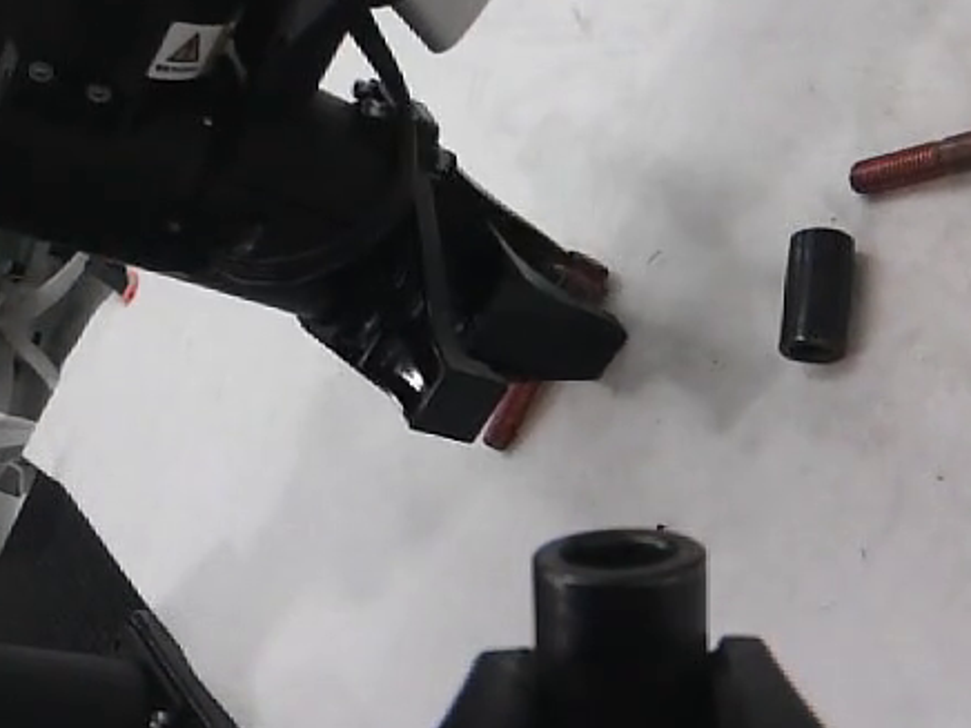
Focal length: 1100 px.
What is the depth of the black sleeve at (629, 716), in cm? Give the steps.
Physical size ≈ 1.7 cm
Opposite edges: (542, 720), (711, 714)
Apparent size = sqrt((711 - 542)^2 + (720 - 714)^2) = 169 px
Distance = focal length * physical size / apparent size = 1100 * 1.7 / 169 = 11.1 cm
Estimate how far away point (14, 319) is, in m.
2.778
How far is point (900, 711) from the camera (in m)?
0.238
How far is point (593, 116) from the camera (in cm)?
37.1
